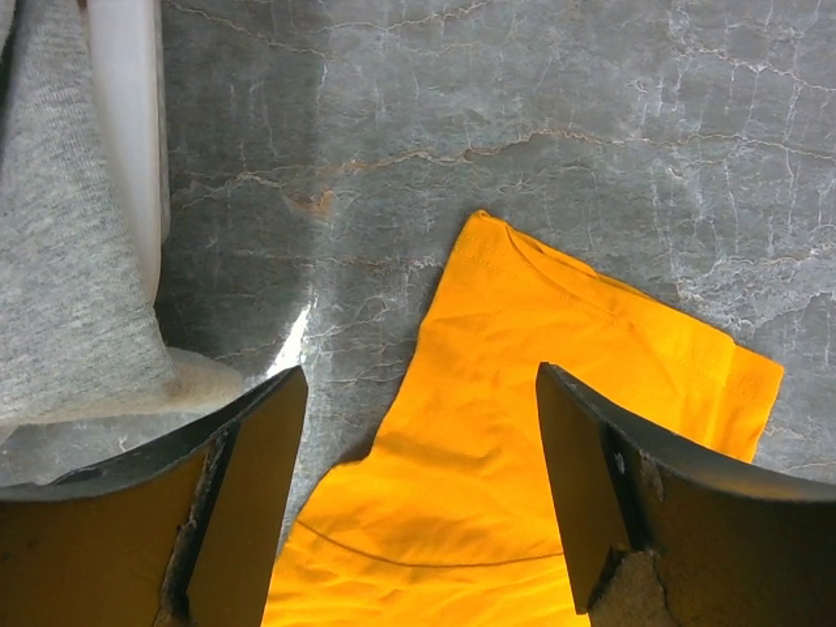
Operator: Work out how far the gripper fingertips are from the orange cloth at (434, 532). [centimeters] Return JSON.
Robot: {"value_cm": 11.5}
